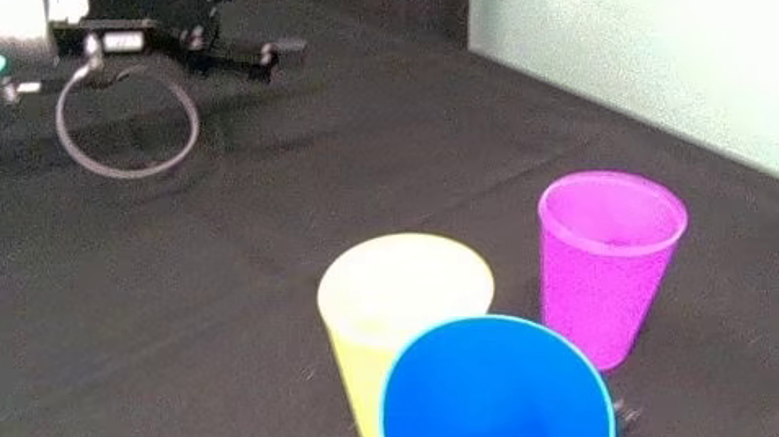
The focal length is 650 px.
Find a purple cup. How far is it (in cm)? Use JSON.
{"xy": [613, 224], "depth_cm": 31.9}
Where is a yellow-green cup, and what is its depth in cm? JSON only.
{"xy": [399, 284], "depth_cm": 26.2}
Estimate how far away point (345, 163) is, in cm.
48.1
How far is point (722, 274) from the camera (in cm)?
38.3
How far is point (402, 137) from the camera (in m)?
0.515
